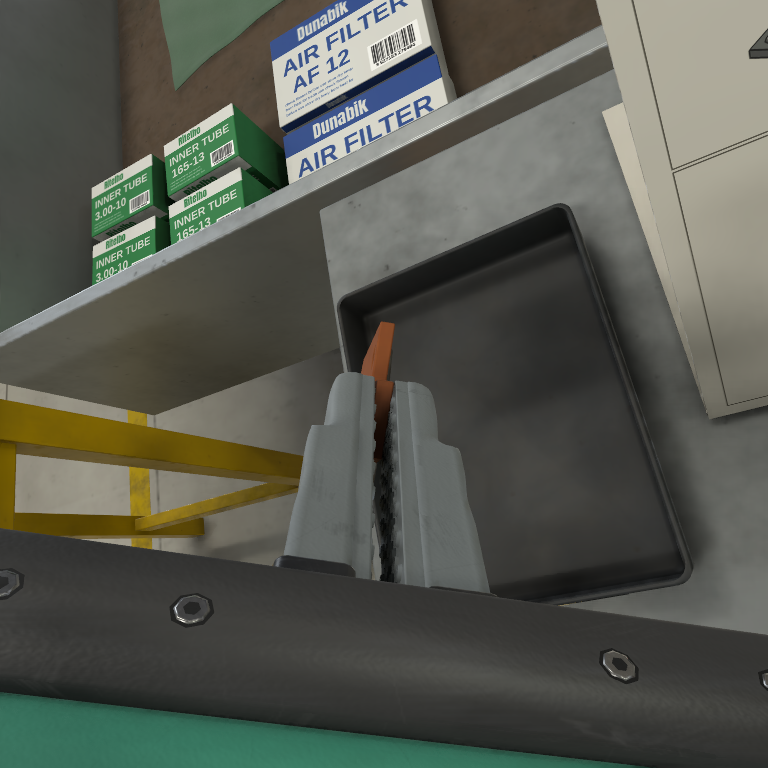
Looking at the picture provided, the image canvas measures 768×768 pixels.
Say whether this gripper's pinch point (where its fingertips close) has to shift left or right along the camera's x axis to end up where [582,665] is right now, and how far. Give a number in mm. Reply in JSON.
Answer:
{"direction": "right", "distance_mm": 25}

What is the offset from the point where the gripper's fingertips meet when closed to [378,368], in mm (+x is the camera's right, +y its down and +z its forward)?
(0, -11, 15)

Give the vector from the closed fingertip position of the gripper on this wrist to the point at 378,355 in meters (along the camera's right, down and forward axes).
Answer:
(0.000, -0.015, 0.015)

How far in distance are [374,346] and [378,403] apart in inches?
1.56

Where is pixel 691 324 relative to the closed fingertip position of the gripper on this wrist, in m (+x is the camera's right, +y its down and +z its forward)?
(0.133, -0.032, 0.095)

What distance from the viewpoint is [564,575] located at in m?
0.316

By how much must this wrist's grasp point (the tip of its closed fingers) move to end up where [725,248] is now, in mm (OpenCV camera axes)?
(133, -59, 68)

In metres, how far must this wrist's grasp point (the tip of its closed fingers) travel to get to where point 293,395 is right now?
1.221

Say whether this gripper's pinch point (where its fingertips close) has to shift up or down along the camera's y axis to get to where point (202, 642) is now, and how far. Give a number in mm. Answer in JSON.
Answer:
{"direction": "down", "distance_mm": 21}

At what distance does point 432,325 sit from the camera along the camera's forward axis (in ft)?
1.257

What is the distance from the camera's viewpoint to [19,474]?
5.808 ft

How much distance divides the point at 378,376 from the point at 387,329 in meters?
0.014

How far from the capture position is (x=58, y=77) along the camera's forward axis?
104.8cm

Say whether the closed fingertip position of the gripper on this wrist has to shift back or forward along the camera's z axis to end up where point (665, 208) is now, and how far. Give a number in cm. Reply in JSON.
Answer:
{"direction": "forward", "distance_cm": 5.9}

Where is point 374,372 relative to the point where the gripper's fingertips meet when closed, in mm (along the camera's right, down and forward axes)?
(-1, -10, 14)

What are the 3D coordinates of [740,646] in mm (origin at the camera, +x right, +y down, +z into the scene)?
(46, 34, 79)

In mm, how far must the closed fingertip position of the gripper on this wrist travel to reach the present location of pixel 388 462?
25

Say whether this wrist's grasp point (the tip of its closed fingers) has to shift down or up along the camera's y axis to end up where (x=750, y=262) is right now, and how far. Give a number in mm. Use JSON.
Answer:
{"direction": "up", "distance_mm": 54}

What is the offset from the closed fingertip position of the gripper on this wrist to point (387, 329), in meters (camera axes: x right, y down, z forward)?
(0.003, -0.023, 0.016)
